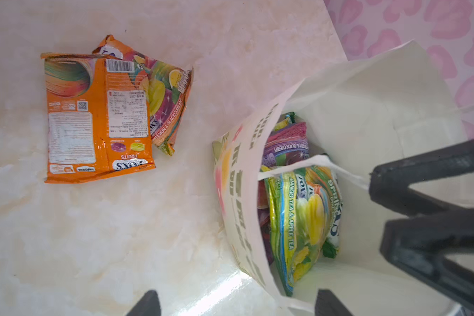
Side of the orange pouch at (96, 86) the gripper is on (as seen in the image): right
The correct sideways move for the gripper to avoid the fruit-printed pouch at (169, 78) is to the right.
